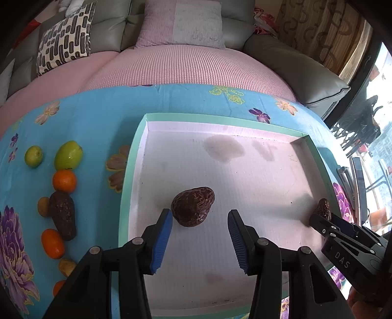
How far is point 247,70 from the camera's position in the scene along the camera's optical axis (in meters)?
0.40

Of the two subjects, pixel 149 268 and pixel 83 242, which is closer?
pixel 149 268

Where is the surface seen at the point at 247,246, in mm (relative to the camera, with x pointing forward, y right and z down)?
(72, 27, 40)

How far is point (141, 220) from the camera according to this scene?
0.14 meters

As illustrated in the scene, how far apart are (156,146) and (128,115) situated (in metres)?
0.09

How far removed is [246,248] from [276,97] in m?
0.41

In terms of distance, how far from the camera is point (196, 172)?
18.0 centimetres

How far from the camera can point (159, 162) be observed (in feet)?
0.59

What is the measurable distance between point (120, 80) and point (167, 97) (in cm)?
17.6

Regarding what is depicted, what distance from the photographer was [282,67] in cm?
44.7

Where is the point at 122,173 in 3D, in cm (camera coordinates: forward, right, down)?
(16.9, -9.5, 0.1)

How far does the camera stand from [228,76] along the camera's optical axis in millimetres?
350

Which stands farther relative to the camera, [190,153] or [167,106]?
[167,106]

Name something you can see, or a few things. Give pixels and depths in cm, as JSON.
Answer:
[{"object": "blue floral tablecloth", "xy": [98, 127], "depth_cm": 19.7}]

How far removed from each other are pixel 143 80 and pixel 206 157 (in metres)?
0.28

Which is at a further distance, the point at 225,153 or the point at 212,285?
the point at 225,153

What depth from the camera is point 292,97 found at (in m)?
0.41

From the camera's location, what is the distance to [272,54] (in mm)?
481
